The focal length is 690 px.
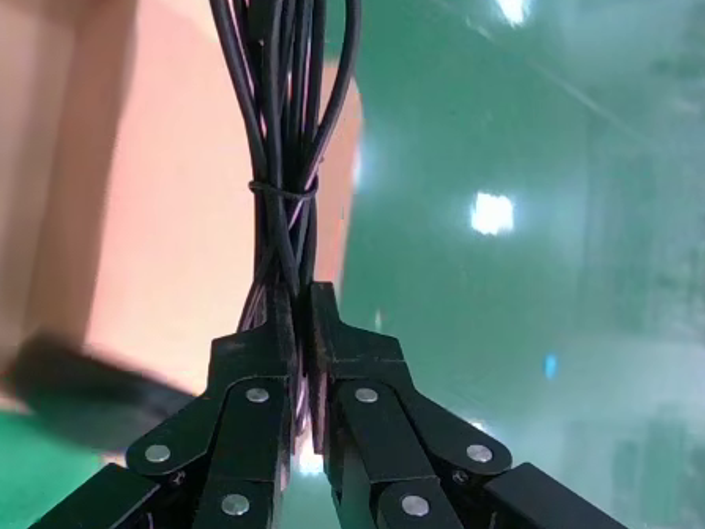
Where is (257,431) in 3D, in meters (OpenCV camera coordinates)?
(-0.015, 0.026, 0.104)

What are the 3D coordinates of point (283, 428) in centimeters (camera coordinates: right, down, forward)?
(-1.1, 2.7, 11.0)

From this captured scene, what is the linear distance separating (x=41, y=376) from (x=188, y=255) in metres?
0.104

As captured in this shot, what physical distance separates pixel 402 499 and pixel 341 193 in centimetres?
43.3

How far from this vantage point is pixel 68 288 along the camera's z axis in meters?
0.342

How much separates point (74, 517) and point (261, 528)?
0.025 metres

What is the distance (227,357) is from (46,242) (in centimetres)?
26.8

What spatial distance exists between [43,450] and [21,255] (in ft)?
0.360

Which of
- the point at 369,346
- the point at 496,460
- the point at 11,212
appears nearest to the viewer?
the point at 496,460

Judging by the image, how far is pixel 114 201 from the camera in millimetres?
340

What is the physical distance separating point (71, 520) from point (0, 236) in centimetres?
29.9

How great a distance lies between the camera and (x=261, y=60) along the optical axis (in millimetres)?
136

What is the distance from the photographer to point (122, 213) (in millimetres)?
345

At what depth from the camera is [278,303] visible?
14.5 centimetres

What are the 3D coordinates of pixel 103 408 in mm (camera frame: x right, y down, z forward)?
(-139, 80, 366)

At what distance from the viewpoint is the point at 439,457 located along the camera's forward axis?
102 mm

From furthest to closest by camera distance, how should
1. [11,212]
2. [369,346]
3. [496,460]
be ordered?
[11,212], [369,346], [496,460]

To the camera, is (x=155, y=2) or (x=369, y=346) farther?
(x=155, y=2)

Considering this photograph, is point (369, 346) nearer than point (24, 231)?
Yes

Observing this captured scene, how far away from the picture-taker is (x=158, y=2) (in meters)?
0.356

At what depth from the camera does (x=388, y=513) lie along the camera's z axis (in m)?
0.087

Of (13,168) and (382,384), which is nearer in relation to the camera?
(382,384)

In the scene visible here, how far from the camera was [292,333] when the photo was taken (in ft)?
0.456
